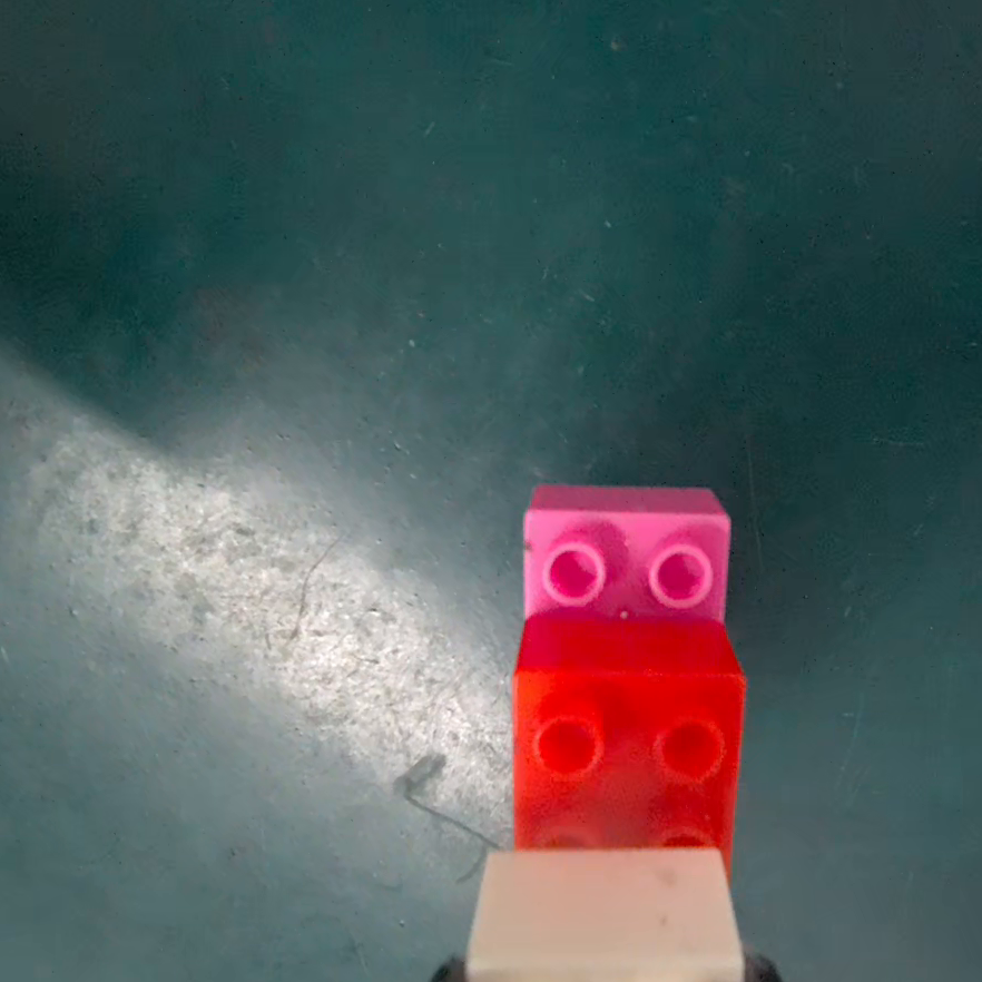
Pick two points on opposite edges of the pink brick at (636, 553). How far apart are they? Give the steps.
Actual size ≈ 3.2 cm
Edge pixels: (525, 551), (728, 555)
Apparent size = √((728 - 525)² + (555 - 551)²) = 203 px
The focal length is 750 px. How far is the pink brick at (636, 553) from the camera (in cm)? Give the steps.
Distance from the camera = focal length × actual size / apparent size = 750 × 3.2 / 203 = 11.8 cm
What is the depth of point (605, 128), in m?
0.190
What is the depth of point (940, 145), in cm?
19.1
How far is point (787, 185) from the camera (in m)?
0.194
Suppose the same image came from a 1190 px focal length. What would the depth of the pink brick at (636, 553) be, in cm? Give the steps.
Distance from the camera = focal length × actual size / apparent size = 1190 × 3.2 / 203 = 18.8 cm
